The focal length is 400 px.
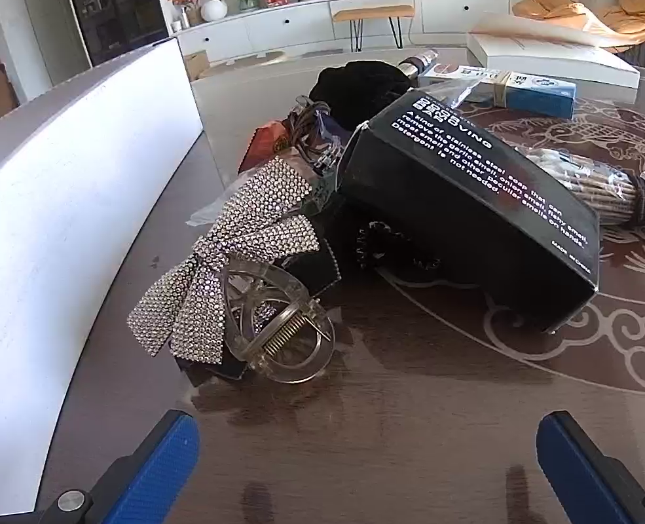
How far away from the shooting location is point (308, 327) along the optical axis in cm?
16.8

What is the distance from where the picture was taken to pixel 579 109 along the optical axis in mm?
298

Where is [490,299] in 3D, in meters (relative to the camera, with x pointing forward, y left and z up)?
(0.161, -0.071, -0.015)

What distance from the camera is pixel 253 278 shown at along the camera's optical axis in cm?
14.4

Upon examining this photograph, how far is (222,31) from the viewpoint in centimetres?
256.5

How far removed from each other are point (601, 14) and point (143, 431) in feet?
8.825

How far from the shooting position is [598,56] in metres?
0.370

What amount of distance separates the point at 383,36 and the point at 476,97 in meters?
2.538

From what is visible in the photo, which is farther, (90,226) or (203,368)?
(90,226)

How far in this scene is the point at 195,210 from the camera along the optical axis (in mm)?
258

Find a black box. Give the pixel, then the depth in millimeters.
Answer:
(471, 202), 128 millimeters

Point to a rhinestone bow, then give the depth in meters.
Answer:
(238, 245), 0.144 meters

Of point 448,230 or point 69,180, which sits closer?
point 448,230

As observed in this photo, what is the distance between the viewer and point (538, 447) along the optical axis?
3.68 inches

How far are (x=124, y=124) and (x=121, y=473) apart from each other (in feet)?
0.851

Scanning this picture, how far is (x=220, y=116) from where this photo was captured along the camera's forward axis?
1.300 ft

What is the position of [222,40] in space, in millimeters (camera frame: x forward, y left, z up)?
(2619, 773, 1645)

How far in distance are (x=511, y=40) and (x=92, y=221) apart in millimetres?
492

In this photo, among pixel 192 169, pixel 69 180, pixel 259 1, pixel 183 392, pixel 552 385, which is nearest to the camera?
pixel 552 385
